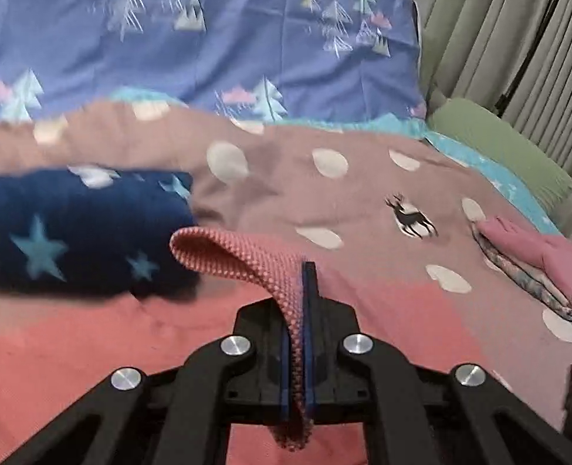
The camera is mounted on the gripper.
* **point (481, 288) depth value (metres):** 0.44
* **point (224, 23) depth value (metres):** 0.80
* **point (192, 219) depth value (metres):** 0.31
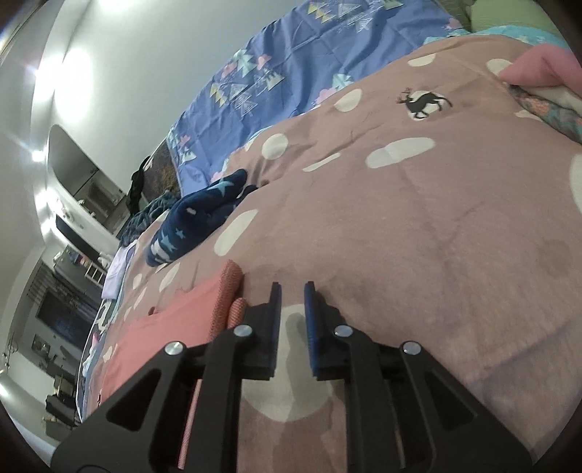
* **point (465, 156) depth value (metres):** 0.11
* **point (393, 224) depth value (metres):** 0.12
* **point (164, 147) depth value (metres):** 1.11
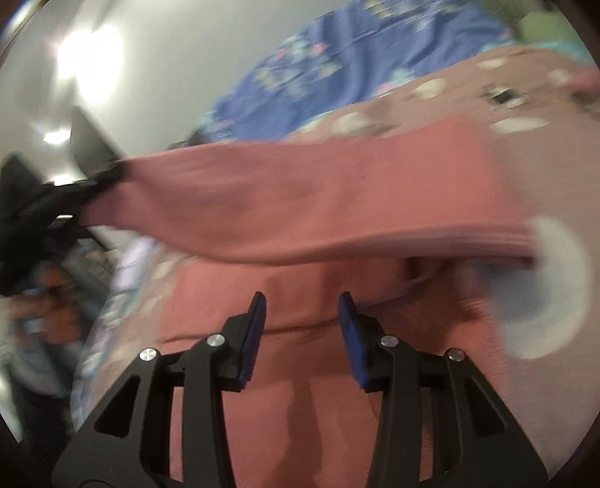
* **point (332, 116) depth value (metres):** 0.52
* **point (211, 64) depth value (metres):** 0.96
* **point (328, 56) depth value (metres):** 0.69
